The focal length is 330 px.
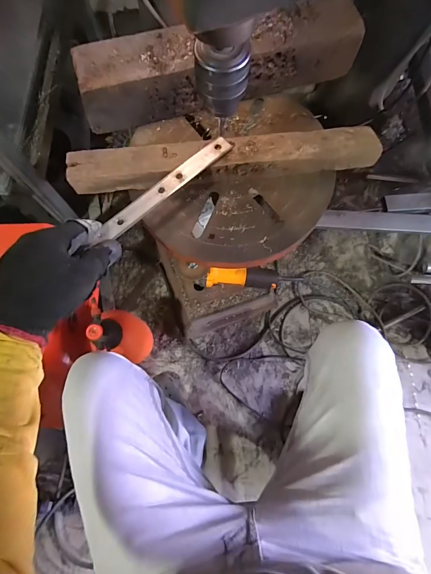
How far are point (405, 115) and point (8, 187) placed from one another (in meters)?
1.365

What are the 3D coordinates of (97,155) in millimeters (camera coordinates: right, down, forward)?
(-162, -180, 452)

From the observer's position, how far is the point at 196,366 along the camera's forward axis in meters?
1.017

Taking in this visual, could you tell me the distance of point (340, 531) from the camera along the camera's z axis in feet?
1.420

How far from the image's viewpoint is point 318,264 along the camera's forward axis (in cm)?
110.0

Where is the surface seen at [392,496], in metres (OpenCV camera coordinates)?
(0.238, 0.283, 0.454)

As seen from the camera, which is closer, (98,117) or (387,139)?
(98,117)

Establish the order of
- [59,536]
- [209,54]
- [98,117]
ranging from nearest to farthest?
[209,54], [98,117], [59,536]

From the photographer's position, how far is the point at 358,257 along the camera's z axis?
1099 millimetres

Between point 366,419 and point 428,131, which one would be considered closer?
point 366,419

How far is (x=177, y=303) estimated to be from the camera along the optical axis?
104.8 centimetres

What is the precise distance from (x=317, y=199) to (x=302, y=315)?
62.0 cm

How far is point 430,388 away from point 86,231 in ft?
3.474

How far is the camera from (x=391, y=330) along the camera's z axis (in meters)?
1.029

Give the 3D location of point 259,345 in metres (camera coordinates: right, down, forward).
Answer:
(0.134, 0.179, 1.030)

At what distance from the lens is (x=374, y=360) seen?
0.529 metres

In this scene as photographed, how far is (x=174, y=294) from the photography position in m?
1.020

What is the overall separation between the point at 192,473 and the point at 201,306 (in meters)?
0.506

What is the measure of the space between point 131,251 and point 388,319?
847 mm

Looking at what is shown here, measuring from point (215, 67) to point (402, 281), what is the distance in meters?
0.970

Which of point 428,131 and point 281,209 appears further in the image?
point 428,131

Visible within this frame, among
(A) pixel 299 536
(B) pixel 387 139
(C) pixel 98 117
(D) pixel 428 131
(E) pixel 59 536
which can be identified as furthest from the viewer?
(B) pixel 387 139

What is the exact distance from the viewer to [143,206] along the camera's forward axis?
42.8 centimetres
